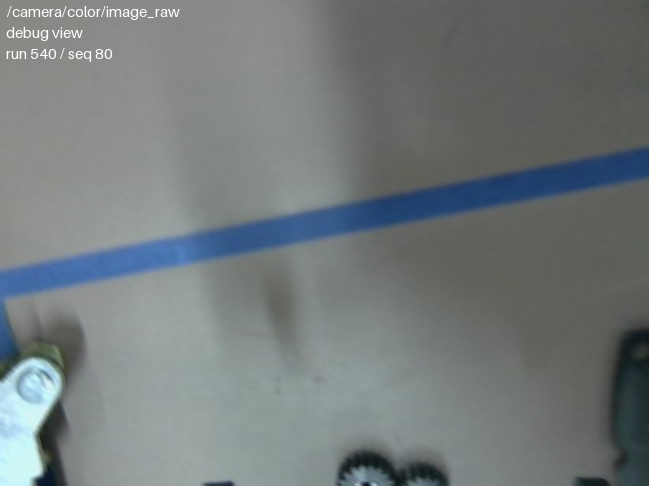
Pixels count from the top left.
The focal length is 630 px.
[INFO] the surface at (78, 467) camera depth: 0.23 metres
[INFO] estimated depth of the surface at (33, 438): 0.21 metres
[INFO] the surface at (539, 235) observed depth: 0.21 metres
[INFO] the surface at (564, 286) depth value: 0.21 metres
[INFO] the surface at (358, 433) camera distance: 0.22 metres
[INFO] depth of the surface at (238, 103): 0.21 metres
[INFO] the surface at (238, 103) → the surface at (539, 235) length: 0.11 metres
